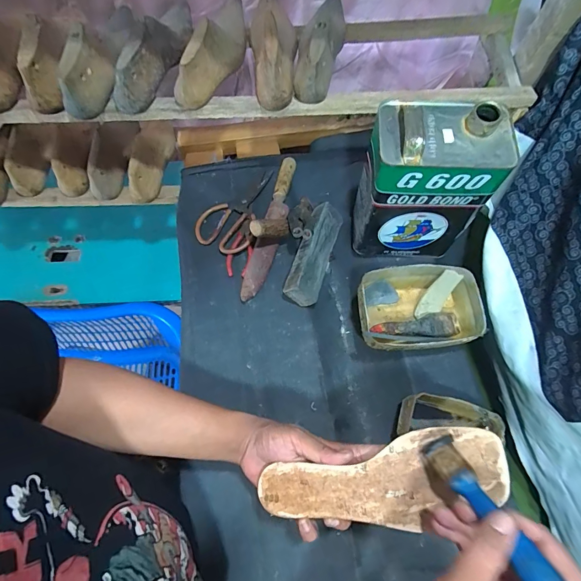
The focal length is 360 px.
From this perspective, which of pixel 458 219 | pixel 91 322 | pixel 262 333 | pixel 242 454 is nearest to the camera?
pixel 242 454

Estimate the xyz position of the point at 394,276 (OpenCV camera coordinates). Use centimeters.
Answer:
(17.0, -2.3, 59.2)

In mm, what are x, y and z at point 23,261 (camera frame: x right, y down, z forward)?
(-707, -76, 954)

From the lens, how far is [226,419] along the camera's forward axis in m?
0.420

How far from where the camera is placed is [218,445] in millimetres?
414

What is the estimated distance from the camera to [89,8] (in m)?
0.809

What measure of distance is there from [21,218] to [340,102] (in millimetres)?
918

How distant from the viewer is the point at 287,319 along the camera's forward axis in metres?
0.612

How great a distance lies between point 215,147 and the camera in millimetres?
762

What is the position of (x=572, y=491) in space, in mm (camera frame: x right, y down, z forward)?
(509, 363, 651)

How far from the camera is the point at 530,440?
2.396 feet

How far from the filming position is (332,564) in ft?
1.577

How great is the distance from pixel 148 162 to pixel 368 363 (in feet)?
1.888

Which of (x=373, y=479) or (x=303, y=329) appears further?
(x=303, y=329)

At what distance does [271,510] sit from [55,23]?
2.538 ft

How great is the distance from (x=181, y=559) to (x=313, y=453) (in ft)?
0.512

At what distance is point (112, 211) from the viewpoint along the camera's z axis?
0.996 meters

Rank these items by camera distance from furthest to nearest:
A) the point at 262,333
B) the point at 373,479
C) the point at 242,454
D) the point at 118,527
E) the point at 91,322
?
the point at 91,322 > the point at 262,333 > the point at 242,454 > the point at 373,479 > the point at 118,527

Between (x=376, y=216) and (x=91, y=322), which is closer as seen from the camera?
(x=376, y=216)

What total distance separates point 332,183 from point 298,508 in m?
0.575

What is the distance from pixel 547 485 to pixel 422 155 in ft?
2.335

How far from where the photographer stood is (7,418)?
0.238 metres
